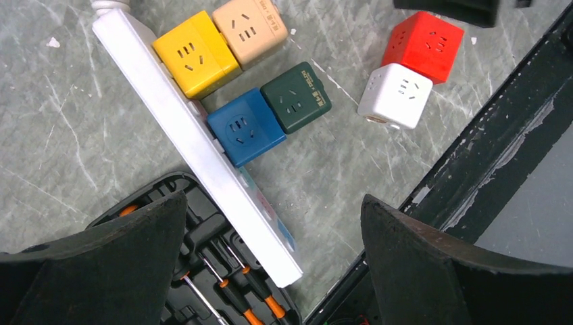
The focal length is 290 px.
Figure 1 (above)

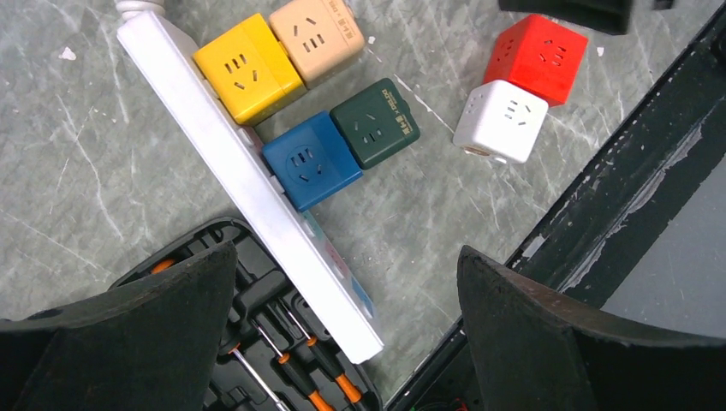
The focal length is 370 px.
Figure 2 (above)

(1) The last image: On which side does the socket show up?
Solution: right
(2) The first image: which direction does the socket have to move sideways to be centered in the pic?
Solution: left
